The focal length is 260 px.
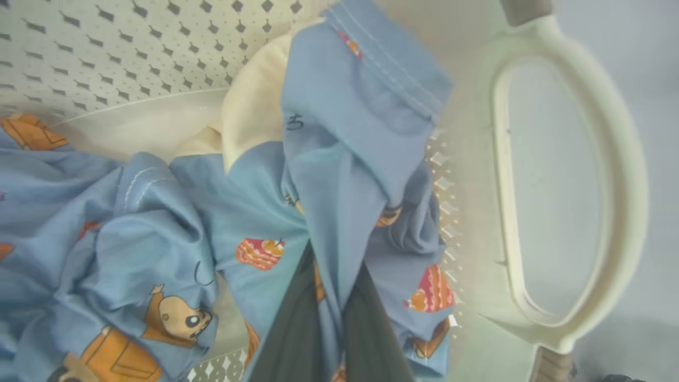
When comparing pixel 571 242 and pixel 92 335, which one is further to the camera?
pixel 571 242

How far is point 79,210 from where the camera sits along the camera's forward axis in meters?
0.120

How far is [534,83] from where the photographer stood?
27.1 centimetres

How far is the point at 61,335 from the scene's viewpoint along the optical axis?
0.098m

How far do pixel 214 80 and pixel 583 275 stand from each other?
1.536 feet

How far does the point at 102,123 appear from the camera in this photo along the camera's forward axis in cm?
13.5

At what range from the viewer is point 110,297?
111mm

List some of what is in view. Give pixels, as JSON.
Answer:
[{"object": "blue clothes", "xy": [345, 175]}]

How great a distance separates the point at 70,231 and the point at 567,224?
45.1 centimetres

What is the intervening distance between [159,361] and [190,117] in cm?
13.4

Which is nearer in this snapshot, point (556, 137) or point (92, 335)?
point (92, 335)

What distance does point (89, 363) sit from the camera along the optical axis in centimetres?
9.9

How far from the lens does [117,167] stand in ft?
0.478

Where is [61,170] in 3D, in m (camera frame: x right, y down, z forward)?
(-0.151, -0.008, 0.134)

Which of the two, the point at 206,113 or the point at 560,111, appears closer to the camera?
the point at 206,113

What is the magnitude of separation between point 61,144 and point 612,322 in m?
0.663

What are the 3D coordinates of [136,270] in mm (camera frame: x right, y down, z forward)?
(-98, 41, 122)

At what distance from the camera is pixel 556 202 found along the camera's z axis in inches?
11.72
